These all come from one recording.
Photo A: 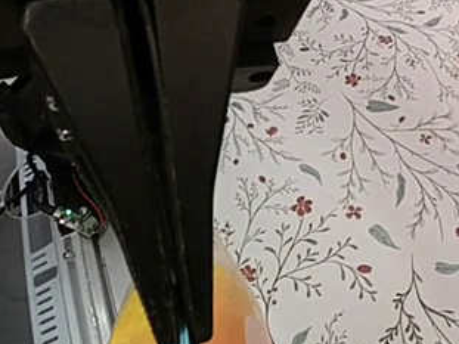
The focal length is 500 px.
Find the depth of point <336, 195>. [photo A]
roughly 43.3 centimeters

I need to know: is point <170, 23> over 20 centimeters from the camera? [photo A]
no

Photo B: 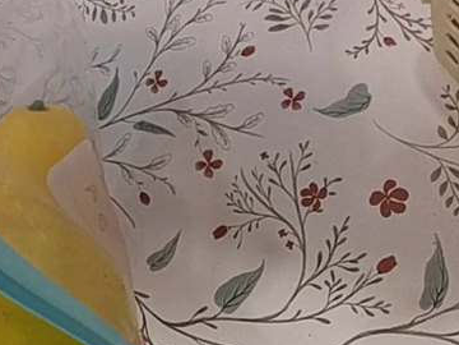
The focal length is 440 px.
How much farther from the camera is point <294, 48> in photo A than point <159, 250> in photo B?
34.7 centimeters

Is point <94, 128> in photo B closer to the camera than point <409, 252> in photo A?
yes

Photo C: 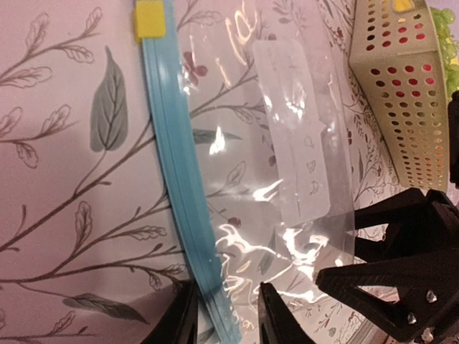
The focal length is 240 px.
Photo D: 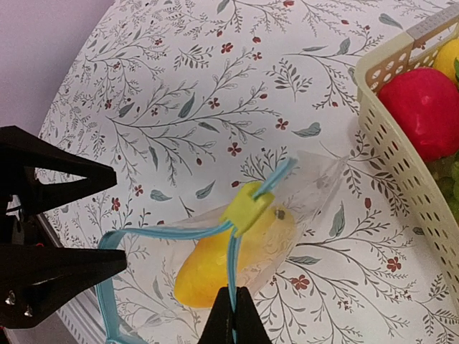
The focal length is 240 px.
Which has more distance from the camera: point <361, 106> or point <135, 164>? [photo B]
point <135, 164>

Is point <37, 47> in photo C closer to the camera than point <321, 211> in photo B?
yes

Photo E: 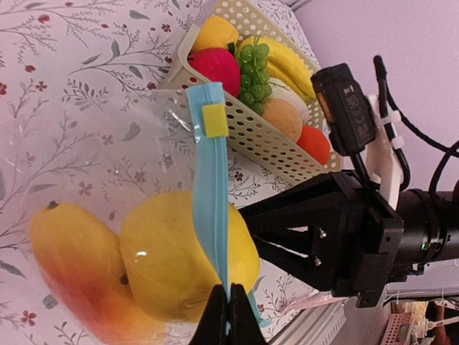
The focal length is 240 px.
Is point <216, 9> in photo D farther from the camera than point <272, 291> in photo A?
no

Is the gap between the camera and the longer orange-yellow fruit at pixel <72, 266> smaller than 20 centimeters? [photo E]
yes

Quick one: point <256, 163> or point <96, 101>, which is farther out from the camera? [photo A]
point <256, 163>

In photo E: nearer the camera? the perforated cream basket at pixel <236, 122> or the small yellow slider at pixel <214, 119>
the small yellow slider

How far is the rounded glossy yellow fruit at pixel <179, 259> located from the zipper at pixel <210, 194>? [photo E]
roughly 4.5 centimeters

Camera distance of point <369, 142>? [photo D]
roughly 20.2 centimeters

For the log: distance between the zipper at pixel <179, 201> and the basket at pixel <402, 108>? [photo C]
roughly 22.0 centimeters

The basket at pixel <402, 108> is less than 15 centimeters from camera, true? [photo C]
no

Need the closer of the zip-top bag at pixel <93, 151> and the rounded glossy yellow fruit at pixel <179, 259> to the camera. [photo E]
the rounded glossy yellow fruit

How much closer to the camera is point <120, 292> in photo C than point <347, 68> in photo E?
4.4 centimeters

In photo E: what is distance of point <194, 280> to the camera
roughly 11.0 centimeters

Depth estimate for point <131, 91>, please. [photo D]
roughly 33.2 centimeters

